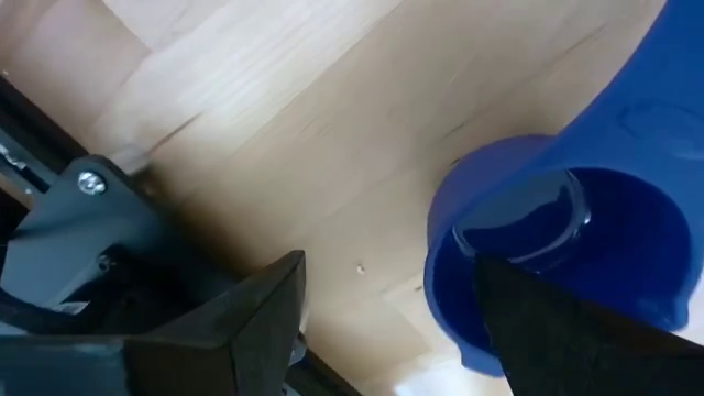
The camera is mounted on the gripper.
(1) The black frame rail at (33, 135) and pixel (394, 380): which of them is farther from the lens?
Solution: pixel (394, 380)
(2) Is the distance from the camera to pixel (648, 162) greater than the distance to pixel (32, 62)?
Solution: No
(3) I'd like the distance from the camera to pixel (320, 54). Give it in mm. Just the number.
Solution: 124
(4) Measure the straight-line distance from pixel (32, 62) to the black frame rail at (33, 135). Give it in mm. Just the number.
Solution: 28
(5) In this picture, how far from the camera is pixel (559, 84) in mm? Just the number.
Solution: 121
